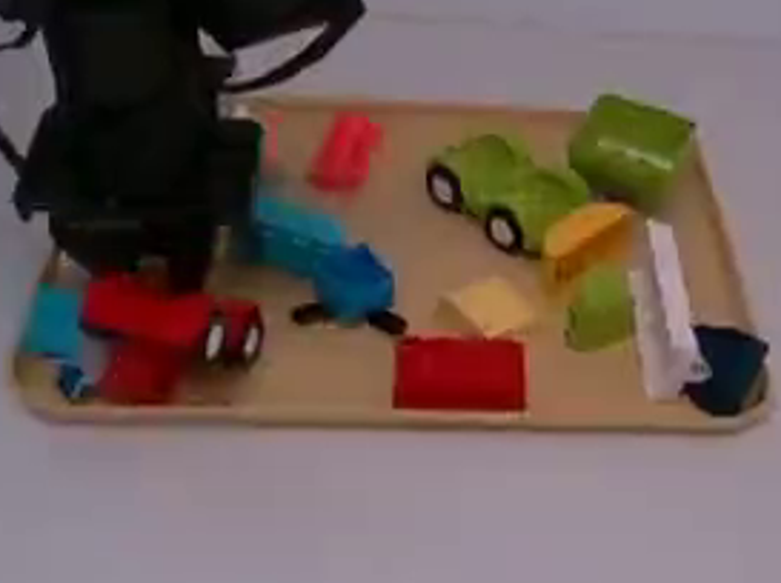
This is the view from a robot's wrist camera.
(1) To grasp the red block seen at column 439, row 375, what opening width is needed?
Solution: About 3.6 cm, judging by the image.
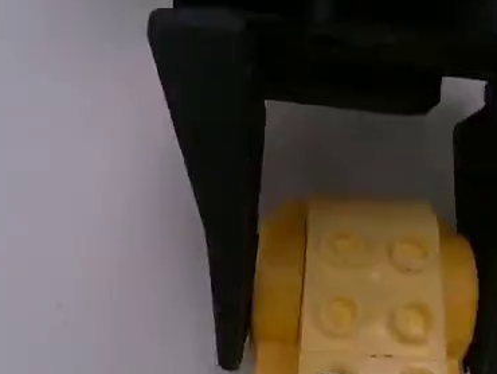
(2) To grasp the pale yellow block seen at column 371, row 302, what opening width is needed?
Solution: About 2.9 cm, judging by the image.
